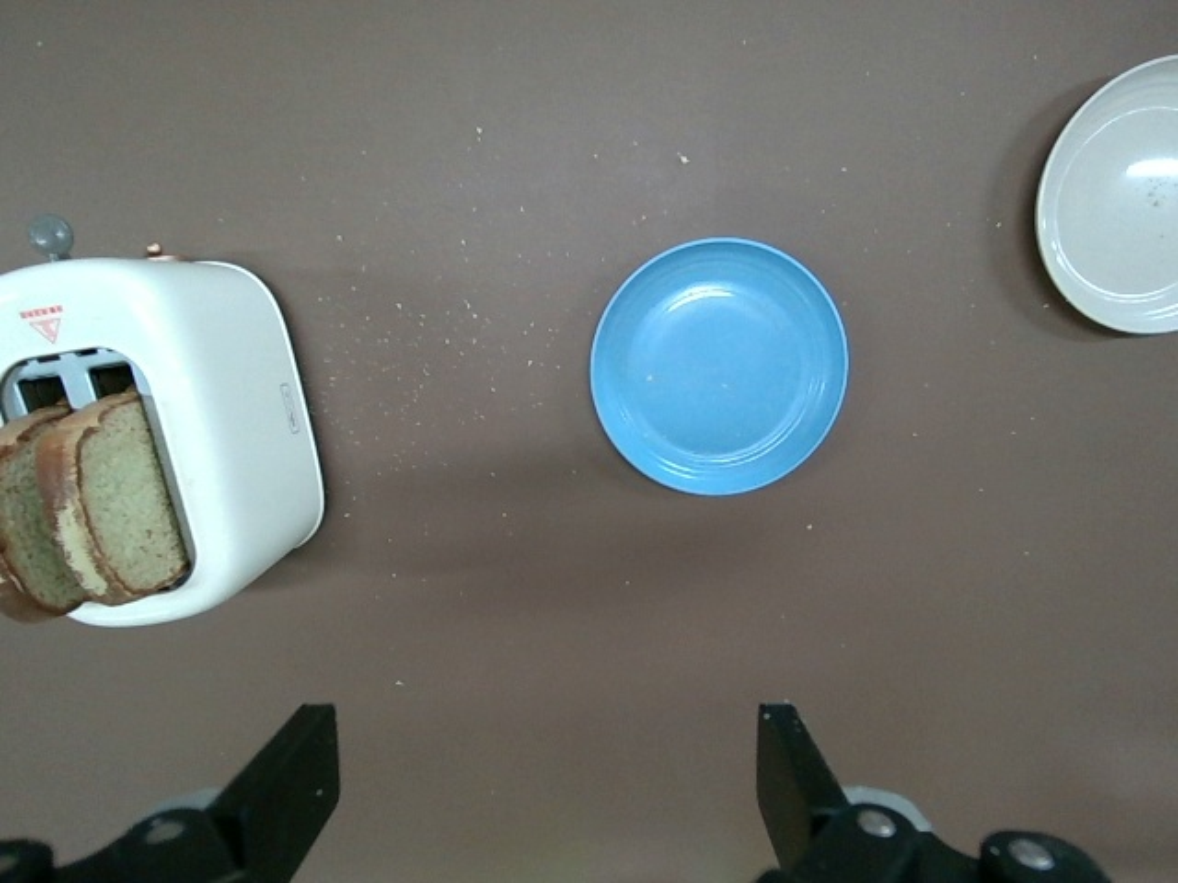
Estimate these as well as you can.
**Question:** Can you estimate how wide the blue plate actually is?
**Answer:** ~19.7 cm.

**Question:** Based on this photo, what's the distance between the blue plate at (718, 366) and the bread slice at (100, 477)?
**Answer:** ~41.3 cm.

**Question:** the depth at the toaster?
**Answer:** ~42.1 cm.

**Question:** Which object, the bread slice at (100, 477) or the blue plate, has more distance to the camera?
**Answer:** The blue plate.

